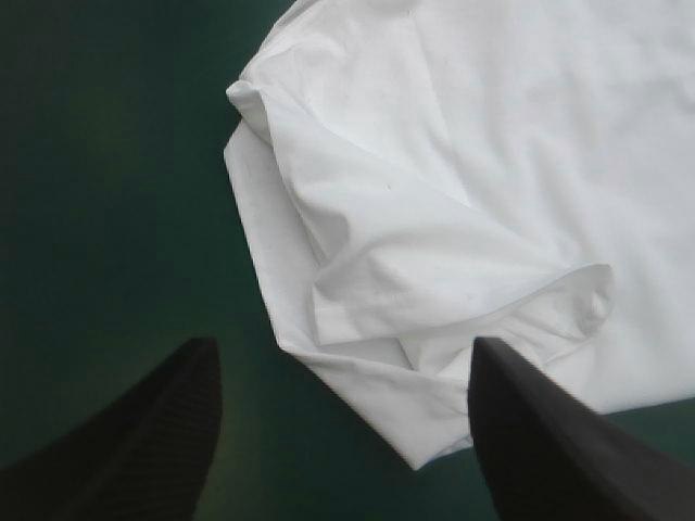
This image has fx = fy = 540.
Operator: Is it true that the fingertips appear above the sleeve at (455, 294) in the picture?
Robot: No.
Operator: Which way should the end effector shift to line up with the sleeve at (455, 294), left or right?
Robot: Right.
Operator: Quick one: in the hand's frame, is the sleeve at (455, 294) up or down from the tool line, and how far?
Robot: Down 5.2 cm.
